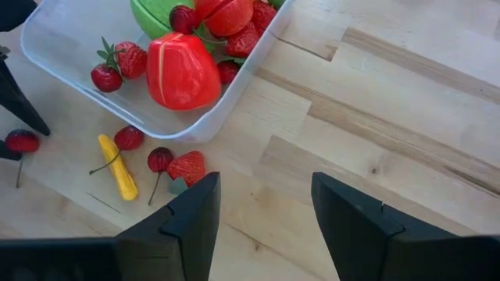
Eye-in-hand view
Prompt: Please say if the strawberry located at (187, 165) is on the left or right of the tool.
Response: My answer: left.

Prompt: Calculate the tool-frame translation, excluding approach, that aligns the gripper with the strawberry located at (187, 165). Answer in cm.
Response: Move 5.9 cm left and 3.6 cm down.

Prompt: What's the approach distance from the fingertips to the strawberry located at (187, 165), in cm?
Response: Looks like 8.7 cm.

